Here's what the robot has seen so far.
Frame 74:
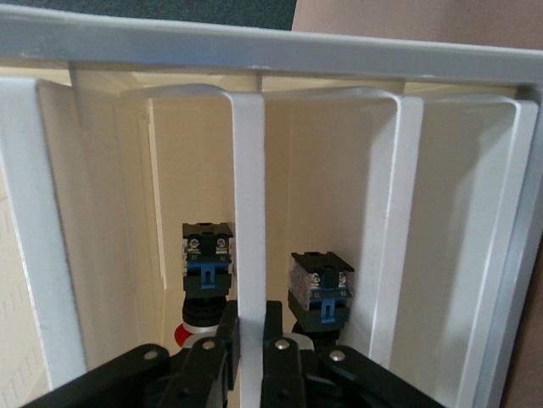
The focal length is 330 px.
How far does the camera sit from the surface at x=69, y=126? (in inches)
4.4
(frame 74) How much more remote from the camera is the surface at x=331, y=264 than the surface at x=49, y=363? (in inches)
3.3
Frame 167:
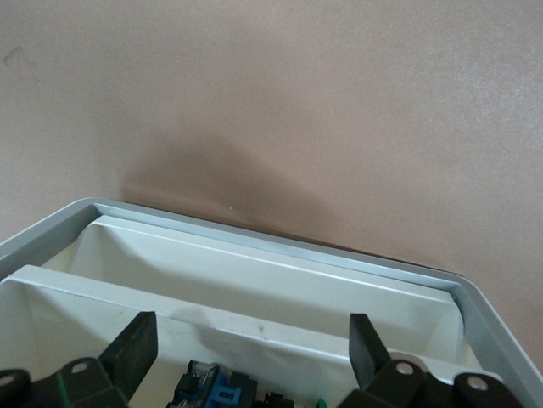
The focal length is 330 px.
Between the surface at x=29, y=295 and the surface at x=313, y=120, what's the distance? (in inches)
7.1
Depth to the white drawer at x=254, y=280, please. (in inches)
8.8
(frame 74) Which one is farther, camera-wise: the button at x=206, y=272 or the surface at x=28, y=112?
button at x=206, y=272
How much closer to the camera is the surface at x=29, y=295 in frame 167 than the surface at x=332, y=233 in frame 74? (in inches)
1.8
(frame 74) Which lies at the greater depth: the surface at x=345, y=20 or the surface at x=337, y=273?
surface at x=345, y=20
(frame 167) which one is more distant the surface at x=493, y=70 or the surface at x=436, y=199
surface at x=436, y=199
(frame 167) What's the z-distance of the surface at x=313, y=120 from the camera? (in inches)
7.9
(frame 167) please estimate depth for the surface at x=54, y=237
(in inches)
7.8
